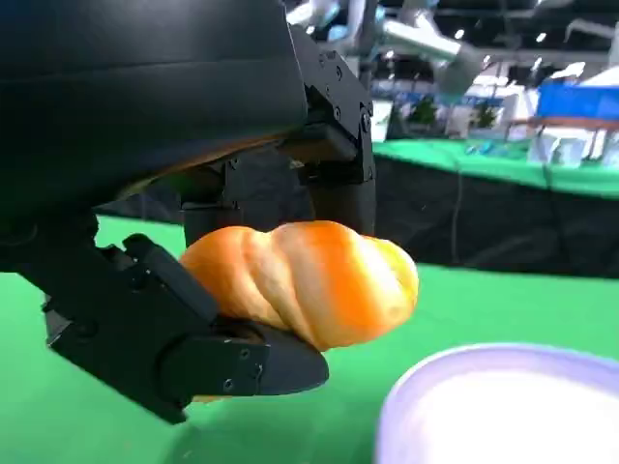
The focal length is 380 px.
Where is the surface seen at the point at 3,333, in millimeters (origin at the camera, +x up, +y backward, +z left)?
(-70, -260, 215)

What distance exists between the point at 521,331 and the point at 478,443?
0.467 feet

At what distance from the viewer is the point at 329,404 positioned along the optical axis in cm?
21.2

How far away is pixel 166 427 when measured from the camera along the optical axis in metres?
0.189

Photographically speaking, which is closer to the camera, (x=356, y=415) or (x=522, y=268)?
(x=356, y=415)

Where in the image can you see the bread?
(310, 279)

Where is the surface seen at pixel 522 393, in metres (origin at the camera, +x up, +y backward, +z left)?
(-0.092, -0.214, -0.118)

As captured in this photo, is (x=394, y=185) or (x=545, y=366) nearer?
(x=545, y=366)

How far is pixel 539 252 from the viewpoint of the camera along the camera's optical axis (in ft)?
2.618

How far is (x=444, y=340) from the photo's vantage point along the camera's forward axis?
0.280 meters

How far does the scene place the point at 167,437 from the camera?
18.3 cm

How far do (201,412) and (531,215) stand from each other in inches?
30.91

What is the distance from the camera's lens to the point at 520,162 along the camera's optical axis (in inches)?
30.99

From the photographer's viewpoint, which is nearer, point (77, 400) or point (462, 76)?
point (77, 400)

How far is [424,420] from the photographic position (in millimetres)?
192

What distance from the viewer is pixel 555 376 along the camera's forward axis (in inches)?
8.68

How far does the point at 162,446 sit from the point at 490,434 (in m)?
0.161

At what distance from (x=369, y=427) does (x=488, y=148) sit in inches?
36.70
